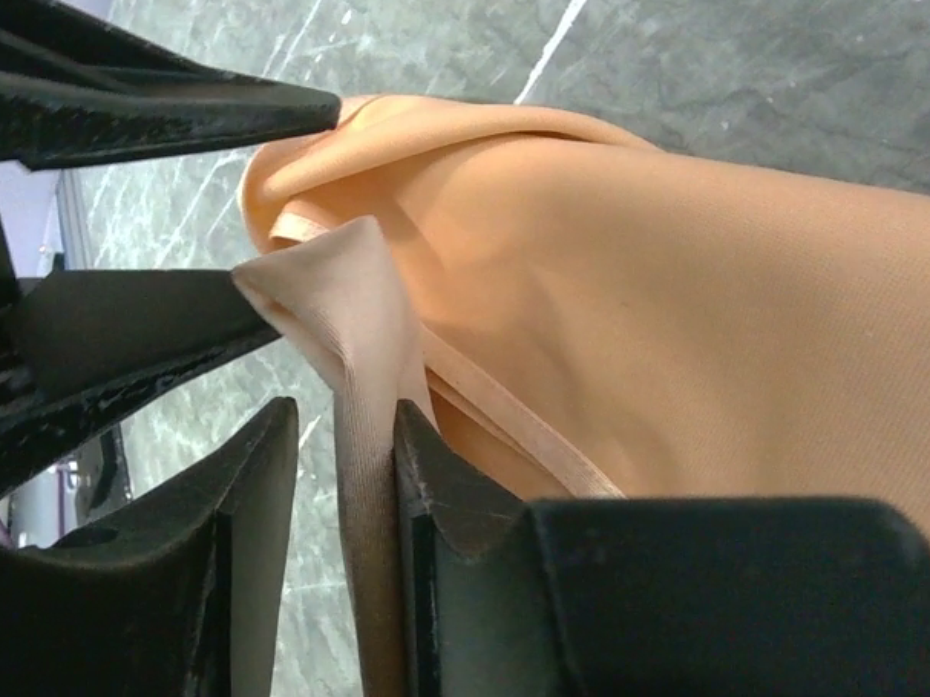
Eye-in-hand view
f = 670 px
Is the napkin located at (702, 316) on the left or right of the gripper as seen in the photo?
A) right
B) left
A
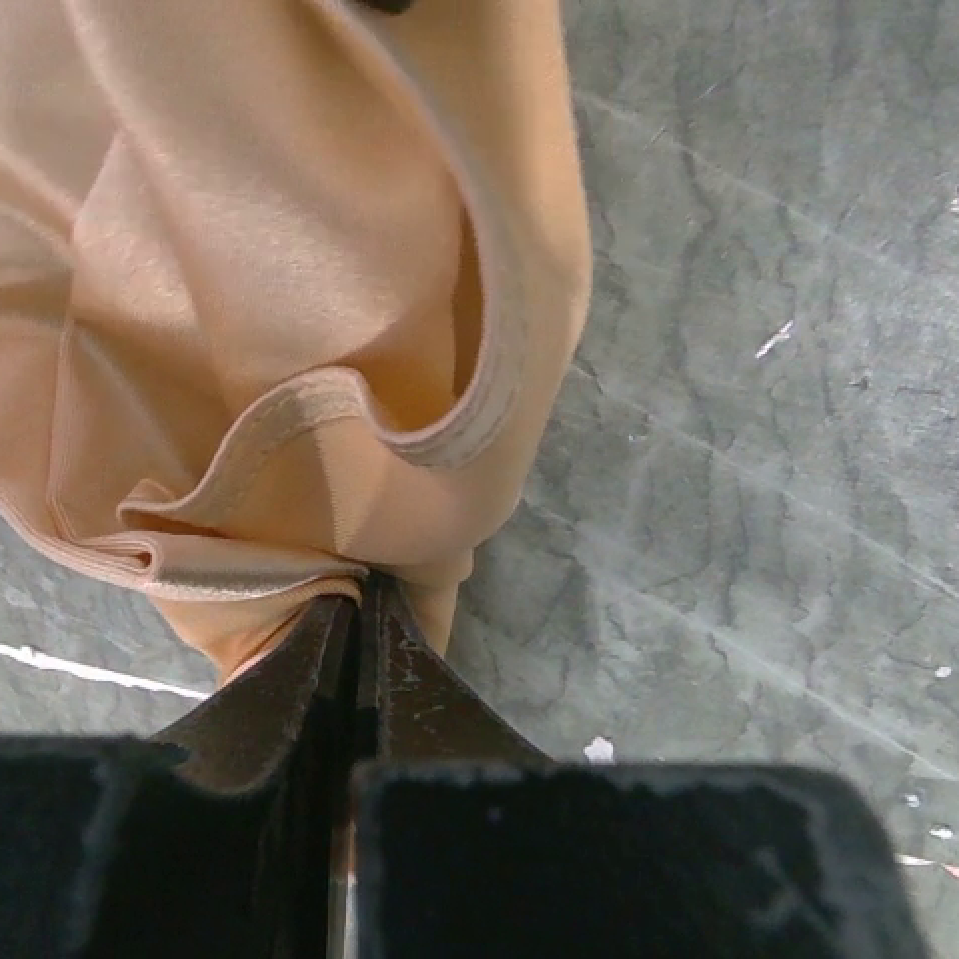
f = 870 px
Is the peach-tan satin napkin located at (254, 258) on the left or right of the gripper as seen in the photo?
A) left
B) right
A
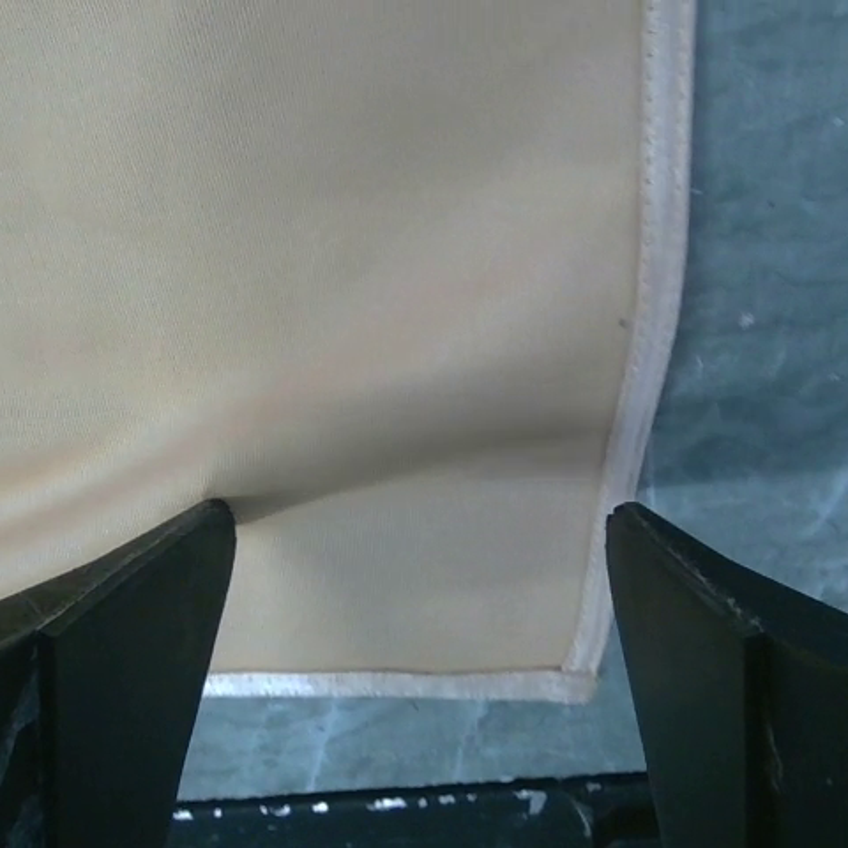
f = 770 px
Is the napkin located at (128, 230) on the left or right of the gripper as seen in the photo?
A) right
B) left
B
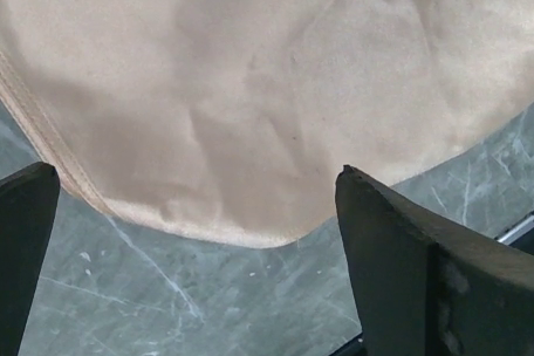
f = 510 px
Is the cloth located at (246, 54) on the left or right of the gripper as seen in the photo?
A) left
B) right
B
